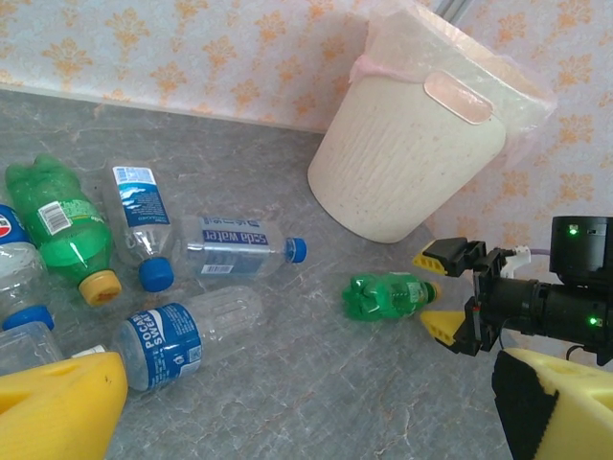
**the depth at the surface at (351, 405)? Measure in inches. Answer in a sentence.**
Seen from the camera, the surface at (351, 405) lies at a depth of 15.9 in.

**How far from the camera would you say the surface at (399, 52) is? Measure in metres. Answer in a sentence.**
The surface at (399, 52) is at a depth of 0.464 m.

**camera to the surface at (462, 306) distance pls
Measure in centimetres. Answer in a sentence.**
In camera coordinates, the surface at (462, 306) has a depth of 62.8 cm.

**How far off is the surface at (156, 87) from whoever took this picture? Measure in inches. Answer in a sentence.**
The range from the camera to the surface at (156, 87) is 24.1 in.

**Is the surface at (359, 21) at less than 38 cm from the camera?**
no

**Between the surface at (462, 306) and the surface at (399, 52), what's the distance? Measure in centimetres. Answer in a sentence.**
The distance of the surface at (462, 306) from the surface at (399, 52) is about 41.1 cm.

